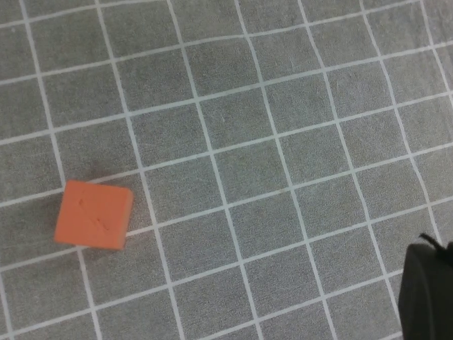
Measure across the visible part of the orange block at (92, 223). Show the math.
Actual size ≈ 3.7 cm
Opposite edges: (89, 247), (99, 184)
Size in pixels = √((99 - 89)² + (247 - 184)²) = 64 px
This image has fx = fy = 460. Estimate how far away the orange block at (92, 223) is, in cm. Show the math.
Depth = focal length × actual size / size in pixels = 460 × 3.7 / 64 = 26.6 cm
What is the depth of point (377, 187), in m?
0.343
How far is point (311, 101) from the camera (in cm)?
34.3
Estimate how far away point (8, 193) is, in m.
0.291
